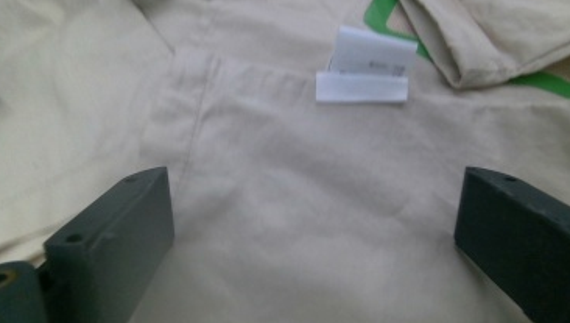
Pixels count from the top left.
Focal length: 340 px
**Question:** What's the z-distance of the white label located at (363,72) from the camera? Give it in cm.
**Answer:** It's roughly 12.1 centimetres from the lens.

**Question:** Depth reading at the point at (83,184)? Give it in cm.
**Answer:** The depth is 11.3 centimetres.

**Question:** Okay, the point at (330,244) versus the point at (103,7): which one's closer to the camera?
**Answer:** It looks like the point at (330,244) is nearer.

**Question:** From the camera's point of view, which is nearer: the point at (175,92) or the point at (302,13)?
**Answer:** The point at (175,92) is in front.

**Question:** Between the point at (539,317) and the point at (239,35), which is further from where the shot was taken?
**Answer:** It's the point at (239,35).

